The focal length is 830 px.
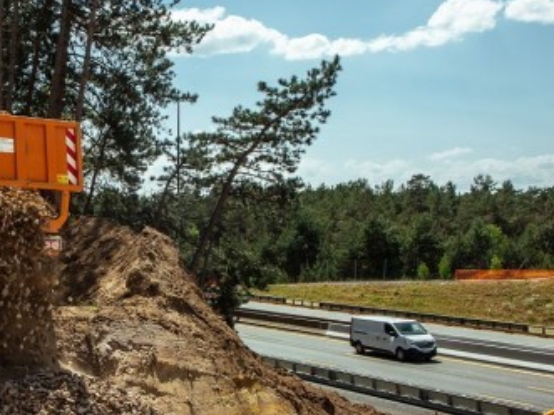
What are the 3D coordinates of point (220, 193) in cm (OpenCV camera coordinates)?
(-221, -54, 3195)

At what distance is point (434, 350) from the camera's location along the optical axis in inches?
1383

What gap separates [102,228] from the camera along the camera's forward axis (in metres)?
19.6

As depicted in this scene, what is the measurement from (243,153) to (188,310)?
56.0 feet

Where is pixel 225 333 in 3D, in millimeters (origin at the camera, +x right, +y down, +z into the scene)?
(-957, 2324, 15110)

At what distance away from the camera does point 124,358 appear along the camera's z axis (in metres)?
13.1

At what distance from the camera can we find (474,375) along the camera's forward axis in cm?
3131

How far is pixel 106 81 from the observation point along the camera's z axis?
100 feet

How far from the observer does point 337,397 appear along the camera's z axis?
62.8 feet

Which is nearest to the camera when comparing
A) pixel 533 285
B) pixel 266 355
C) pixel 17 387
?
pixel 17 387

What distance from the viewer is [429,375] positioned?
1232 inches

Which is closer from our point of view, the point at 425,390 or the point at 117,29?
the point at 425,390

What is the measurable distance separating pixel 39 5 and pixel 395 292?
37.8 meters

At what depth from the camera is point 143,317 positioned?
46.0 ft

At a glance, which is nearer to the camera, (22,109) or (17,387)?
(17,387)

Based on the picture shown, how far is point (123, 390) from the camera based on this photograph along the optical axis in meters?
12.1

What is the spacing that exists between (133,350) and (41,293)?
2.65m

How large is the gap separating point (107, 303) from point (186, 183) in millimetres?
17224

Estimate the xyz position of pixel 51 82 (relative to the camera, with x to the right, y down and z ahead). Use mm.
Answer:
(-8557, -4716, 31136)

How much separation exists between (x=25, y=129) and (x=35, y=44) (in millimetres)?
21260

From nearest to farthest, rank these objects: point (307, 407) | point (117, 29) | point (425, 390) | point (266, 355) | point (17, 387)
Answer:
point (17, 387) → point (307, 407) → point (425, 390) → point (117, 29) → point (266, 355)

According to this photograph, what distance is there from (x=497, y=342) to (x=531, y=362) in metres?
6.57

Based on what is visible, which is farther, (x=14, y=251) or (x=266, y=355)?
(x=266, y=355)
